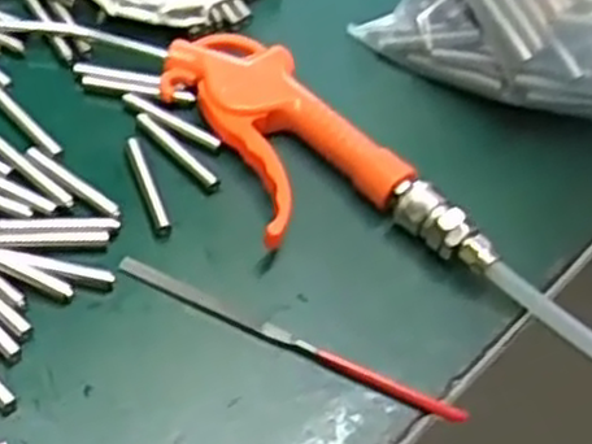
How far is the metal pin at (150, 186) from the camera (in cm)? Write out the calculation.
Edge pixels: (129, 138), (164, 234)
Actual size ≈ 4.9 cm
Apparent size = √((164 − 129)² + (234 − 138)²) = 102 px
Focal length ≈ 920 px
Depth = focal length × actual size / apparent size = 920 × 4.9 / 102 = 44.2 cm
